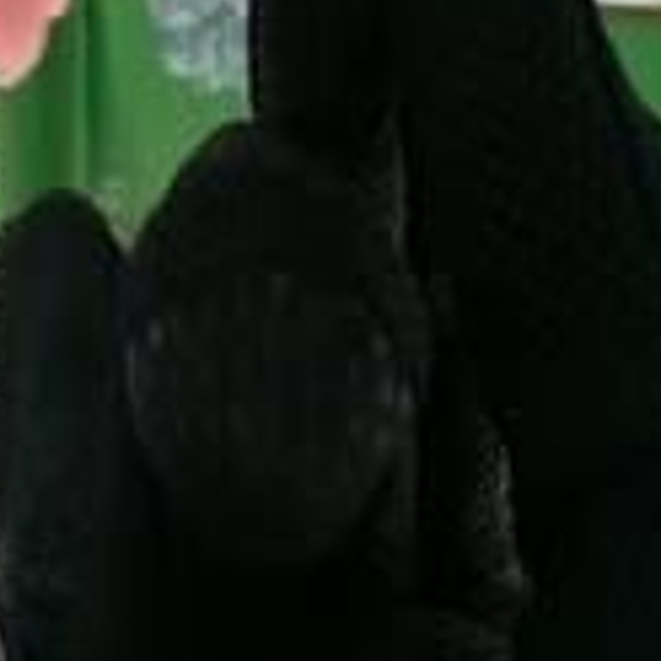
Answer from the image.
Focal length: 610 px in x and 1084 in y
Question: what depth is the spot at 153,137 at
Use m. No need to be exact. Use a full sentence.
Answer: The depth at the spot at 153,137 is 1.2 metres.

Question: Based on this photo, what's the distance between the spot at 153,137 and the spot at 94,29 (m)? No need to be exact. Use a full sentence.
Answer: In the real scene, the spot at 153,137 and the spot at 94,29 are separated by 0.2 metres, point to point.

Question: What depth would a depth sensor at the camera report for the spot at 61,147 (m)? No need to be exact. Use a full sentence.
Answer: The distance between the lens and the spot at 61,147 is 1.2 metres.

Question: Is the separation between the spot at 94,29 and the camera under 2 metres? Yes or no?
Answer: Yes.

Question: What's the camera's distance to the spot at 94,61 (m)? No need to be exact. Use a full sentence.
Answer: The camera is separated from the spot at 94,61 by 1.2 metres.

